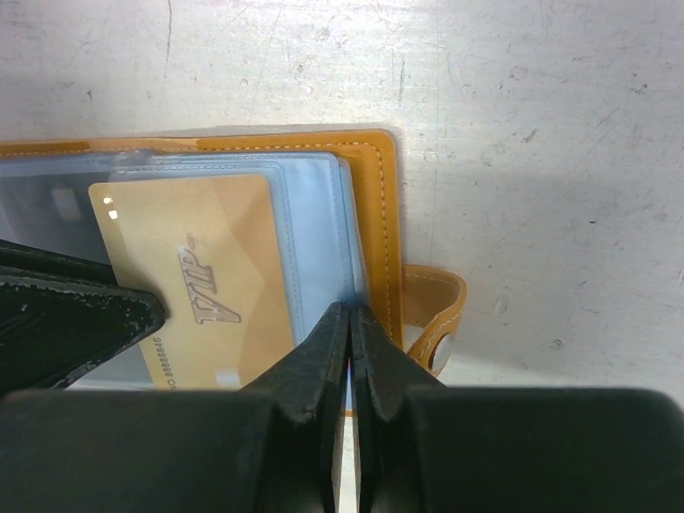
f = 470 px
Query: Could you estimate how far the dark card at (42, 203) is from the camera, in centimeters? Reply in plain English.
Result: It's roughly 16.5 centimetres from the lens.
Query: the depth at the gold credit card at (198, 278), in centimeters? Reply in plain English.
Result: Maybe 15.1 centimetres.
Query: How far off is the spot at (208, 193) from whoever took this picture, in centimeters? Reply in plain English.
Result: About 13.7 centimetres.
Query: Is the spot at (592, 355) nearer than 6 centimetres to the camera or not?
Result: no
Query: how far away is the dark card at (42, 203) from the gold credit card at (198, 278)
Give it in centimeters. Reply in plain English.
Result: 6.6 centimetres
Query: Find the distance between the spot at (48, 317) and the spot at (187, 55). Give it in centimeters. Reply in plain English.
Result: approx 8.4 centimetres
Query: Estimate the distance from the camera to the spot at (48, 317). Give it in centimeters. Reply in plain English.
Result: Its depth is about 13.2 centimetres.
